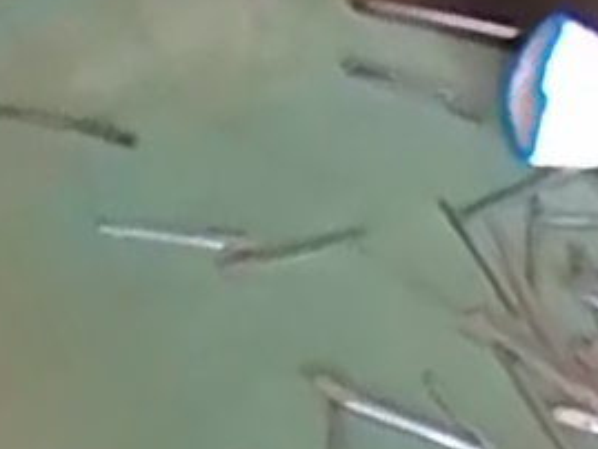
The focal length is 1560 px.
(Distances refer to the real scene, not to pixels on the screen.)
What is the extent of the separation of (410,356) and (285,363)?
50 mm

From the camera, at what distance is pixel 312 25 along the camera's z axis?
0.75m

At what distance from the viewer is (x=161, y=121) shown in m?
0.69

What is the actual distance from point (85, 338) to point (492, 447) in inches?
6.19

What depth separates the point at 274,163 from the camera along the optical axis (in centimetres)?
67.7

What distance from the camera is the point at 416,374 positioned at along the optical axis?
0.61m

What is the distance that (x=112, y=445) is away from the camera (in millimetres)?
562

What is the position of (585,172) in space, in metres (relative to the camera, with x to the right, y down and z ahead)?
(0.124, -0.023, 0.706)

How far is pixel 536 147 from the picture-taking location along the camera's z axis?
702 mm

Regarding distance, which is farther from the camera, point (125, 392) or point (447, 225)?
point (447, 225)

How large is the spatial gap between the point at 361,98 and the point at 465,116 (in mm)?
47

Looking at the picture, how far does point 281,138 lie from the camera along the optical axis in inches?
27.14

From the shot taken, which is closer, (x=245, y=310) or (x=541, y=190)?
(x=245, y=310)

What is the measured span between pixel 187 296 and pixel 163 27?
164 mm

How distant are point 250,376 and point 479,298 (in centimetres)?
10.6

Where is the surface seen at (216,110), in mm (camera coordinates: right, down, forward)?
(-37, -51, 698)

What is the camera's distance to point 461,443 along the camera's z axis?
0.59m

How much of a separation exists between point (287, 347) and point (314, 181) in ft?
0.30

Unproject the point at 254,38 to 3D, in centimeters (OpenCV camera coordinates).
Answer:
(-2.1, -8.7, 73.4)

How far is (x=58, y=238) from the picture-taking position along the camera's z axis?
62.6cm
